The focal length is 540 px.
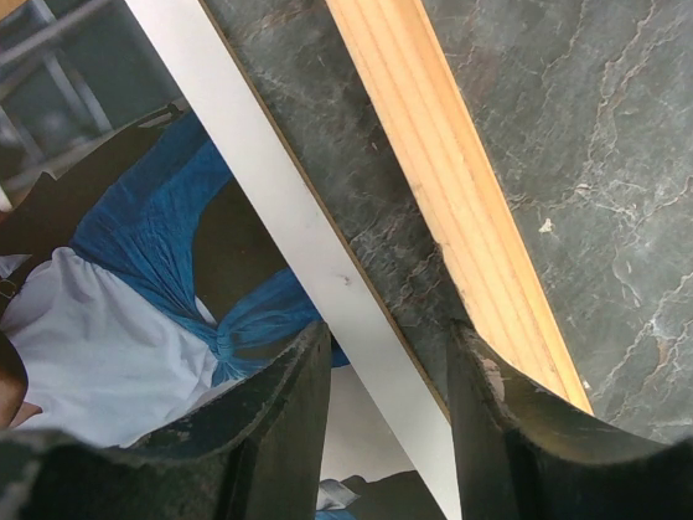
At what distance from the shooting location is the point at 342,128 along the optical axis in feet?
0.470

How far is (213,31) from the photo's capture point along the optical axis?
0.138 meters

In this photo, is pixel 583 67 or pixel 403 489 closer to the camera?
pixel 583 67

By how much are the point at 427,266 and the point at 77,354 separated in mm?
109

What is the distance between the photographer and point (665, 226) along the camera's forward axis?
13.5cm

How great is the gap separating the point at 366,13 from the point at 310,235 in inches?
2.23

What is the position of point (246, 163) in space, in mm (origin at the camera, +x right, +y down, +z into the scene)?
(-26, -25, 144)

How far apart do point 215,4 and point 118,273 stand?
0.079m

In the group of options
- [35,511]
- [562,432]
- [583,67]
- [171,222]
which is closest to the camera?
[35,511]

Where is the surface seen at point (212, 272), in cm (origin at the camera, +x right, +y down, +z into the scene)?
(-3.7, 0.4, 15.5)

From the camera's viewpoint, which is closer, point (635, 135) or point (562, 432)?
point (562, 432)

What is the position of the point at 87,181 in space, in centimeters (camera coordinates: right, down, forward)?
(-7.1, -2.1, 15.4)

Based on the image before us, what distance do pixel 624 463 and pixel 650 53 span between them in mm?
123

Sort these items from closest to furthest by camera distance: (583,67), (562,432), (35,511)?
(35,511) < (562,432) < (583,67)

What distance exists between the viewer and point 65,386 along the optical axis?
0.172 m

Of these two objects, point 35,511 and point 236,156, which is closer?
point 35,511

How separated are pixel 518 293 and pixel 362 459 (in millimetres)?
70

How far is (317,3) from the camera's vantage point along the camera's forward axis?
0.450 ft

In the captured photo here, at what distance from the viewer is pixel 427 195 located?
0.433ft

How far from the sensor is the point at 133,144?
0.149 m

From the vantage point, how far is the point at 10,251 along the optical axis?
0.537ft

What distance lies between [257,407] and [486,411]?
0.037 m

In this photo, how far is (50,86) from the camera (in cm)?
14.9
